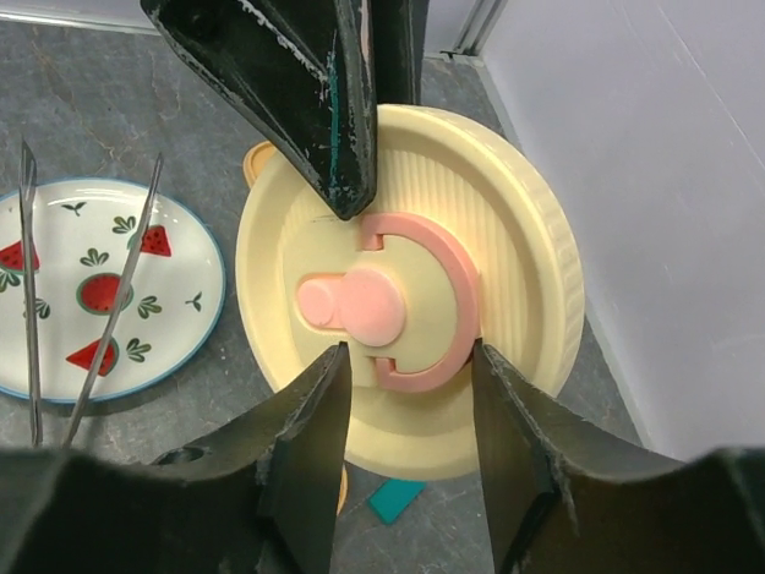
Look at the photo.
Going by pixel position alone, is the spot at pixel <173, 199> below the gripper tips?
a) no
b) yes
a
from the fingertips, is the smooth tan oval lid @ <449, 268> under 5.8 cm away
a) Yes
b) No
a
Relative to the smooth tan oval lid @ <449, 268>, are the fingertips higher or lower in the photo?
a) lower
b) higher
a
